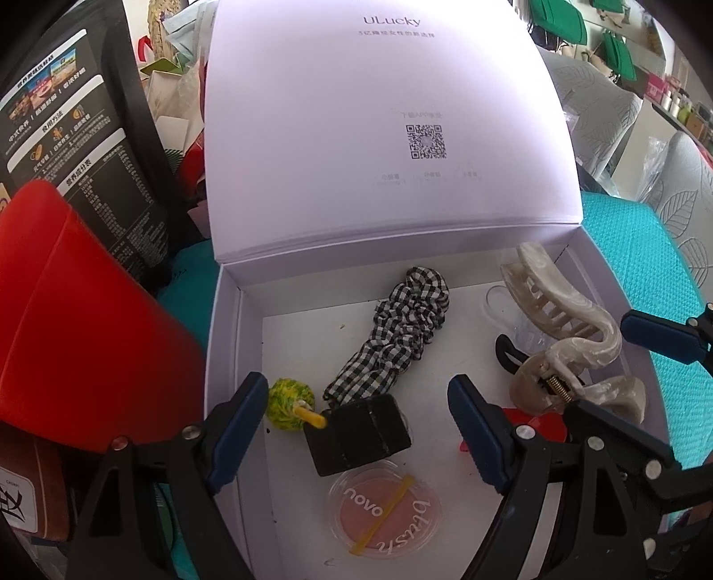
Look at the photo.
the black block located at (x=358, y=435) distance to camera (cm) = 9.8
the checked scrunchie located at (x=396, y=334) depth estimate (cm) = 13.6
farther from camera (the surface at (x=496, y=175) vs the round blush compact located at (x=384, y=508)) = surface at (x=496, y=175)
the surface at (x=354, y=234) distance from the black block located at (x=358, y=435) (cm) = 8.8
camera range to the open white box located at (x=231, y=357) (cm) = 11.7
the surface at (x=420, y=174) distance to camera (cm) = 11.8
distance camera to the surface at (x=227, y=153) (cm) = 11.0
